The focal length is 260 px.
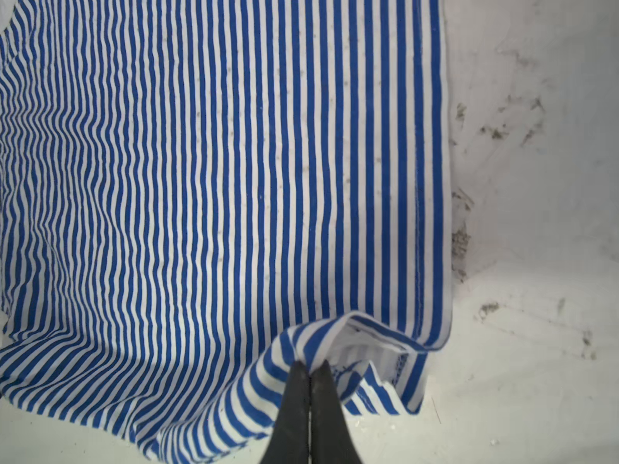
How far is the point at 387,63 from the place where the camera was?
152 millimetres

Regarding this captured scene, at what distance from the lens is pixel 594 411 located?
132 millimetres

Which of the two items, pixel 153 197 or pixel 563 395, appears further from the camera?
pixel 153 197

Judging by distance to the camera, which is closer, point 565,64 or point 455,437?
point 565,64

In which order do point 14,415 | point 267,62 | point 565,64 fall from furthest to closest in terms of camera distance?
point 14,415, point 267,62, point 565,64

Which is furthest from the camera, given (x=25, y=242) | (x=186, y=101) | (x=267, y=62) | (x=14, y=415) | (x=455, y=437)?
(x=14, y=415)

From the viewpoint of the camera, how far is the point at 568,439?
13.6cm

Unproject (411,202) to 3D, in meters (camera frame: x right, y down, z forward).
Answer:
(0.059, -0.016, 0.151)

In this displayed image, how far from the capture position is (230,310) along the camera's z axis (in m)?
0.188

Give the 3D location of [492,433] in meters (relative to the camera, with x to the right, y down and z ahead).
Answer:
(0.101, 0.103, 0.146)

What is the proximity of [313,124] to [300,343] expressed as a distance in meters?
0.125

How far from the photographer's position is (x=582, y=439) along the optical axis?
0.134 meters

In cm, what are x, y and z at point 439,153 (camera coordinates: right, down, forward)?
(7.3, -4.1, 14.6)

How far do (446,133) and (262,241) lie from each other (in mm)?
128

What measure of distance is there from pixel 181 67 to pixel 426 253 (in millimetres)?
215

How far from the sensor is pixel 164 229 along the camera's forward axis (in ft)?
0.665

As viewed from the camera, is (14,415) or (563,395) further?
(14,415)

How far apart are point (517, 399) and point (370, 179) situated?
0.136m

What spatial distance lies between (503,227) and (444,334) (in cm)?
6.3

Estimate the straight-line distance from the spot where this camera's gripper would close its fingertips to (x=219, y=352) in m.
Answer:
0.122

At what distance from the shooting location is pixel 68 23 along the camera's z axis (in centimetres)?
23.0

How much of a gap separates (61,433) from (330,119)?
1.222 feet

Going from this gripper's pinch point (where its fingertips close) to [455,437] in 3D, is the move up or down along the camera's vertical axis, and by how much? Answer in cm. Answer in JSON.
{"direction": "down", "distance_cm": 6.0}

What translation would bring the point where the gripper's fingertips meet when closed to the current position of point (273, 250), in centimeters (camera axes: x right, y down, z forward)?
(-2.4, -3.7, 8.1)

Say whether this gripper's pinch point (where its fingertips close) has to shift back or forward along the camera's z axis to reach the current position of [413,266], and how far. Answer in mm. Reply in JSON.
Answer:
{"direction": "forward", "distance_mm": 56}

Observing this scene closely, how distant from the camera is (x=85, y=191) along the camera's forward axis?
8.92 inches

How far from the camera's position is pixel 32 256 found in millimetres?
252
